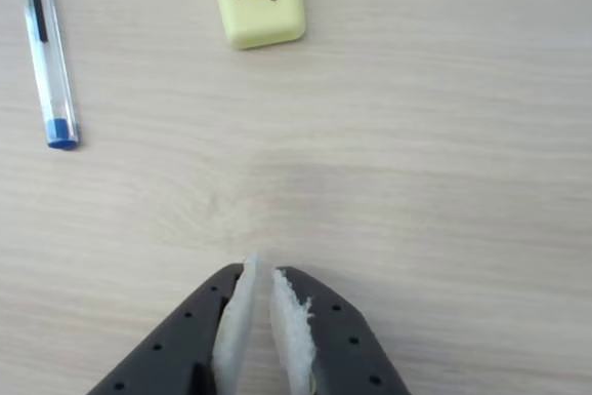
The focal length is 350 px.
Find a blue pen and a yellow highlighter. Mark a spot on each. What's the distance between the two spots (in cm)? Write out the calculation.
Blue pen: at (49, 61), depth ~ 14.0 cm
Yellow highlighter: at (260, 9), depth ~ 12.5 cm
Offset across the image ~ 8.3 cm
Depth offset = 14.0 - 12.5 = 1.5 cm
Total distance = sqrt(offset across the image**2 + depth offset**2) = sqrt(8.3**2 + 1.5**2) = 8.4 cm
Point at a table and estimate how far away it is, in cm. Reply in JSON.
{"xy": [445, 157], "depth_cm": 12.8}
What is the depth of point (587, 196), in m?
0.12
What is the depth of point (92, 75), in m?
0.14
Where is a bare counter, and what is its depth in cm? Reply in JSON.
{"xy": [445, 179], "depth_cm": 12.8}
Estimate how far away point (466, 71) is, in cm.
12.9
